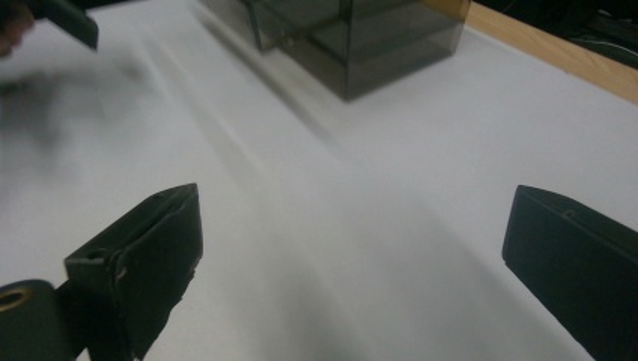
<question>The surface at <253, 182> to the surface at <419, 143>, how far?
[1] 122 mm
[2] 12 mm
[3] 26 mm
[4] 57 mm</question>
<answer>1</answer>
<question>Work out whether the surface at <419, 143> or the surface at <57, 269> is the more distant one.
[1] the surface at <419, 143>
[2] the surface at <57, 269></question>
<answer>1</answer>
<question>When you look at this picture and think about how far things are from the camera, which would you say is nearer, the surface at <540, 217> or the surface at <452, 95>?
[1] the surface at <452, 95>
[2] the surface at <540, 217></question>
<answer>2</answer>
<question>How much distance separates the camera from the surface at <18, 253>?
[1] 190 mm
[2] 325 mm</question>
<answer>1</answer>
